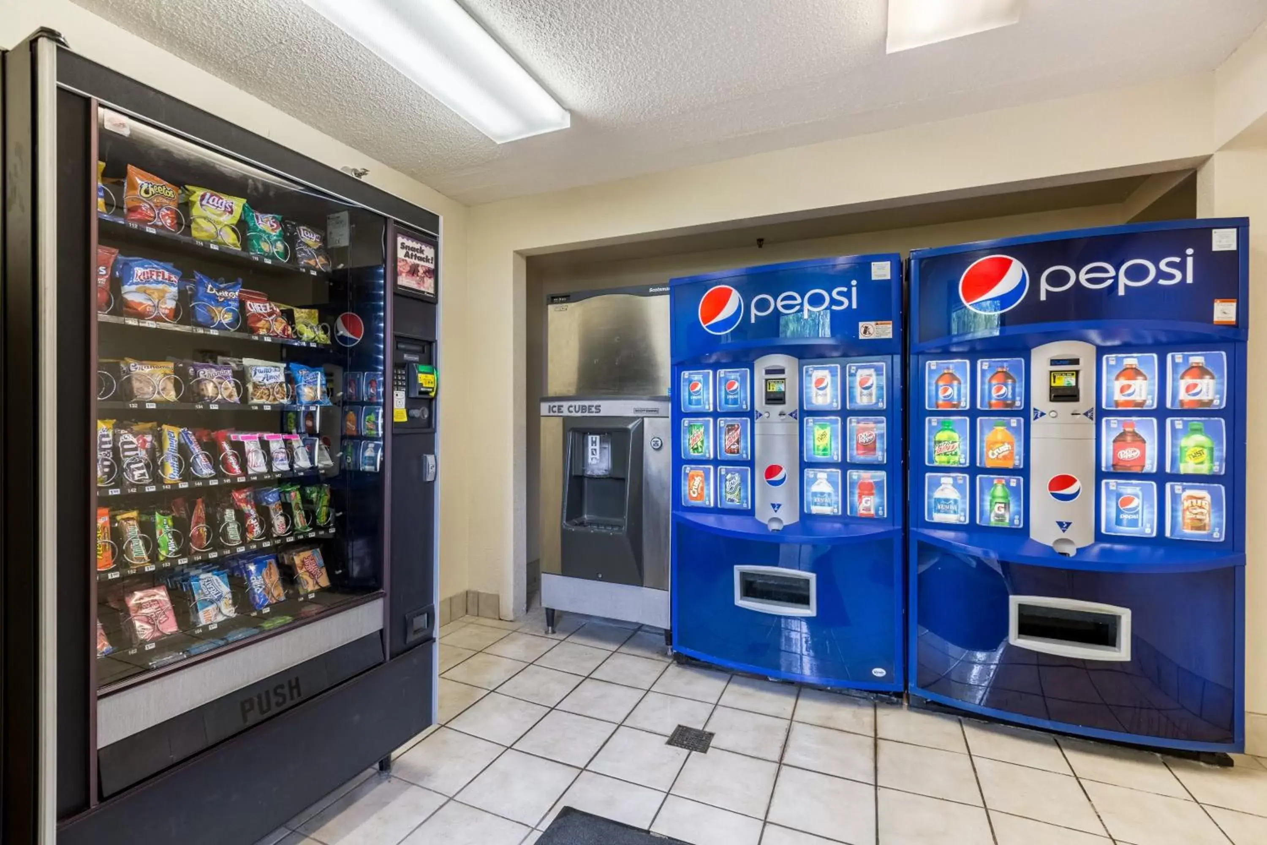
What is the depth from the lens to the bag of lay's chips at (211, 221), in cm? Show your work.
Opposite edges: (184, 186), (239, 249)
True span across the line of sight ≈ 25.8 cm
Span in the image = √((239 − 184)² + (249 − 186)²) = 84 px
Focal length ≈ 550 px
Depth = focal length × true span / span in the image = 550 × 25.8 / 84 = 168.9 cm
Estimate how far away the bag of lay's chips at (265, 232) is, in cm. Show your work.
Opposite edges: (244, 203), (288, 260)
True span across the line of sight ≈ 24.3 cm
Span in the image = √((288 − 244)² + (260 − 203)²) = 72 px
Depth = focal length × true span / span in the image = 550 × 24.3 / 72 = 185.6 cm
